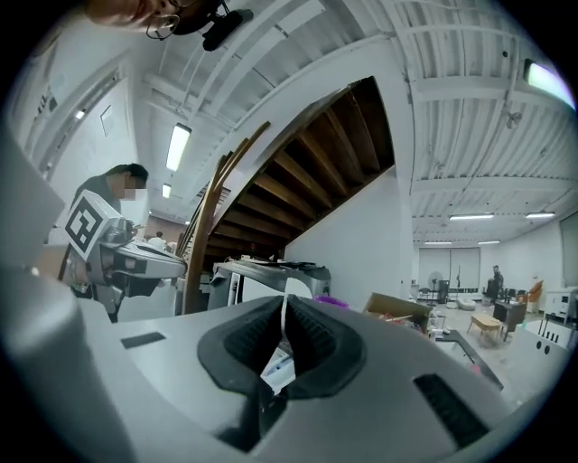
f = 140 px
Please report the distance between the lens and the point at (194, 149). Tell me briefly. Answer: It's roughly 1.76 m from the lens.
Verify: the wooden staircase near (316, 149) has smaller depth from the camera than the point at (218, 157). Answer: Yes.
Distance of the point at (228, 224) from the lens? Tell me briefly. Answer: It's about 1.66 m away.
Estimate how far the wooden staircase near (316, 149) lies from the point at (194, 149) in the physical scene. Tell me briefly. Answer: About 1.98 m, straight-line.
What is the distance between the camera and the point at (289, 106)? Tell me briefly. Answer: Close to 0.93 m.
